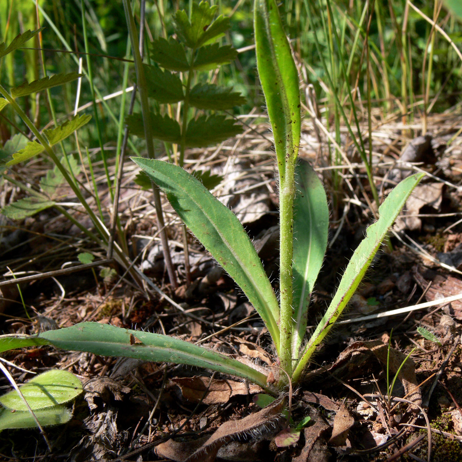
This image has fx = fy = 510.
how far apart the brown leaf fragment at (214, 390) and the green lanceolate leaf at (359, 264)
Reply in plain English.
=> 78 mm
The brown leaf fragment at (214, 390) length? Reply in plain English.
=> It's about 37 mm long.
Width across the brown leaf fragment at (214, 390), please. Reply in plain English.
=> I'd estimate 10 mm.
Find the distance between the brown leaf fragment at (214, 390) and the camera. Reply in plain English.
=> Roughly 208 mm from the viewpoint.
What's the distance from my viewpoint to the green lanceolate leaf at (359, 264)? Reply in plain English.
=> 190 mm.
